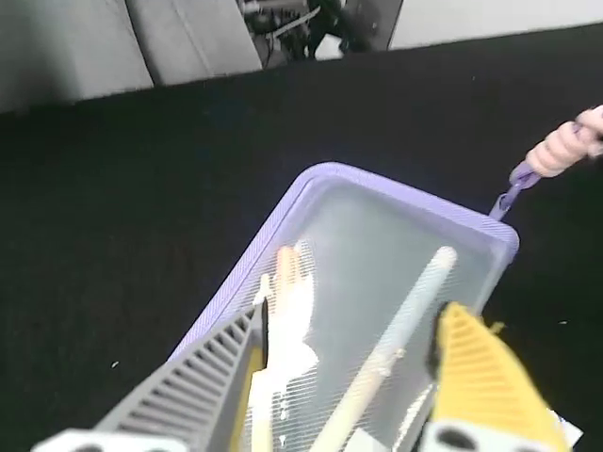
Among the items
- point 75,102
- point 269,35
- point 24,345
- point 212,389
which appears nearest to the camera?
point 212,389

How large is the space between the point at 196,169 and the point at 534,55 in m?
0.33

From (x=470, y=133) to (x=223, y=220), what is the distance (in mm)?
211

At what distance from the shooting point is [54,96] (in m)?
0.34

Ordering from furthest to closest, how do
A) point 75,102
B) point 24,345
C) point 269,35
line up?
1. point 269,35
2. point 75,102
3. point 24,345

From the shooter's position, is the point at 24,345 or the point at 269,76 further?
the point at 269,76

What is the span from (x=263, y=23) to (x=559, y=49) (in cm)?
90.2

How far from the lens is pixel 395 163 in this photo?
328 mm

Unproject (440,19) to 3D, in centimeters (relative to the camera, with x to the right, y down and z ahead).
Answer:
(29.9, -40.4, 86.4)

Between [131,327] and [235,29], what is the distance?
28.3 cm

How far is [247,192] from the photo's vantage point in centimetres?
30.7

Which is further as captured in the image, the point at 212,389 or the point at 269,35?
the point at 269,35

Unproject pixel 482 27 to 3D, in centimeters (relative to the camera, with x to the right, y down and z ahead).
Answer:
(34.6, -34.8, 77.7)

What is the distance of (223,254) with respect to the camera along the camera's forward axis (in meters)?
0.28

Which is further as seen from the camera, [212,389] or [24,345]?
[24,345]

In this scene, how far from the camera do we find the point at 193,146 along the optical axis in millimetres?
324

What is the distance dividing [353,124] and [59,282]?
0.24m

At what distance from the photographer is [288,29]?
113.6 centimetres

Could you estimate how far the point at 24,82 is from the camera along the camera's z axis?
332mm

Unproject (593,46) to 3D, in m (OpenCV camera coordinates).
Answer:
(0.290, -0.167, 0.410)

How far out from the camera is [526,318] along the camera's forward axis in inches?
10.72

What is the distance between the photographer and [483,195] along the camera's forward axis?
31.8 cm

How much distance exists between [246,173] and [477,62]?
0.792ft
